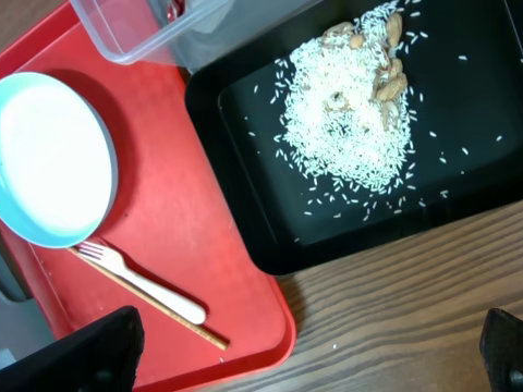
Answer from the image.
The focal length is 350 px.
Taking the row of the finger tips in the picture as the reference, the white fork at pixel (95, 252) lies above it.
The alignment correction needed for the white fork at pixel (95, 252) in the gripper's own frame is 243 mm to the left and 149 mm down.
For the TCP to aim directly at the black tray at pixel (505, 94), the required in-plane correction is 148 mm to the right and 30 mm up.
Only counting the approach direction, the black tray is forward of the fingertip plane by 209 mm.
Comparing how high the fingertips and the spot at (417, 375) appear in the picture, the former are higher.
